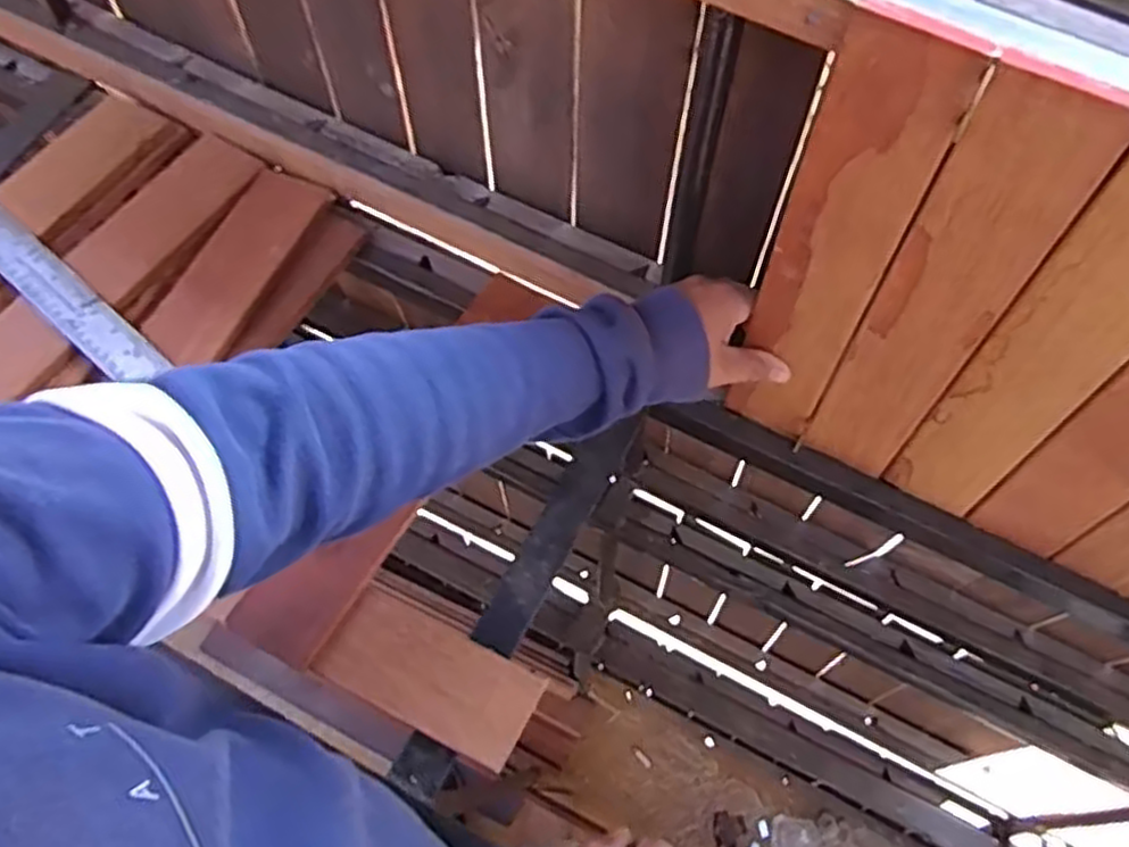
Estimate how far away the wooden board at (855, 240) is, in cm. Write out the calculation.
Edges: (923, 31), (766, 424)
Actual size ~ 25.8 cm
Size in the image = sqrt((923 - 766)**2 + (424 - 31)**2) = 423 px
Focal length ~ 790 px
Distance = focal length * actual size / size in the image = 790 * 25.8 / 423 = 48.2 cm
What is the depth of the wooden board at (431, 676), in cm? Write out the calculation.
Edges: (342, 624), (523, 730)
Actual size ~ 14.2 cm
Size in the image = sqrt((523 - 342)**2 + (730 - 624)**2) = 210 px
Distance = focal length * actual size / size in the image = 790 * 14.2 / 210 = 53.4 cm
